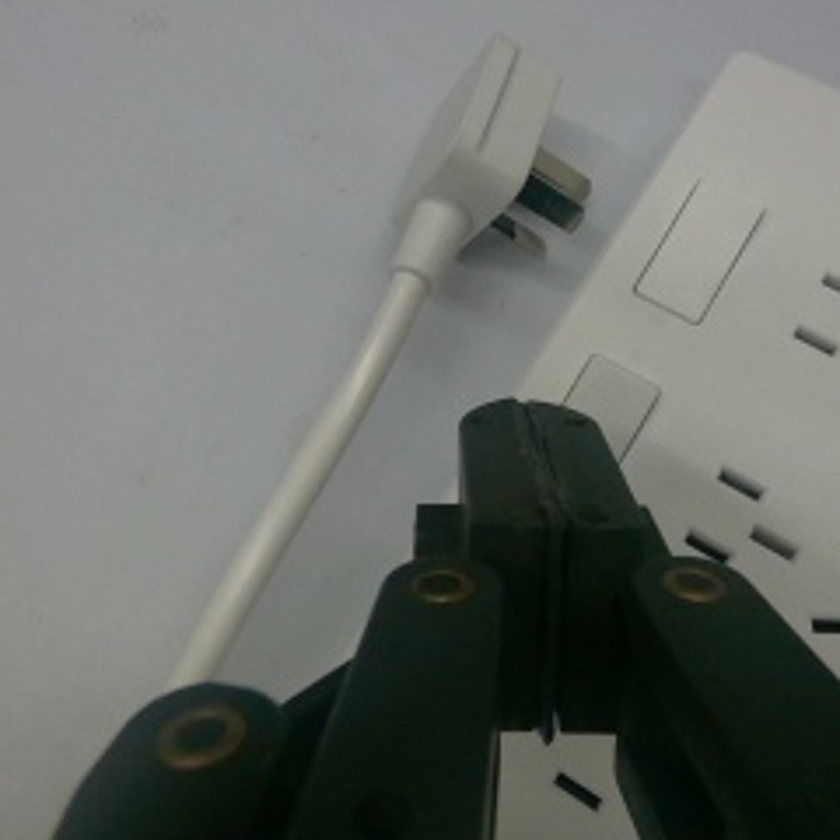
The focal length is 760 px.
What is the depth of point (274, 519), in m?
0.13
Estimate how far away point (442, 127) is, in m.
0.16
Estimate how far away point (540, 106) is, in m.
0.15
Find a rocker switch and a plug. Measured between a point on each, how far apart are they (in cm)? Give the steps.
Rocker switch: pixel (614, 400), depth ≈ 13.6 cm
Plug: pixel (484, 148), depth ≈ 14.2 cm
Gap in the image plane ≈ 5.2 cm
Depth gap = 14.2 − 13.6 = 0.6 cm
Total distance = √(gap in the image plane² + depth gap²) = √(5.2² + 0.6²) = 5.2 cm
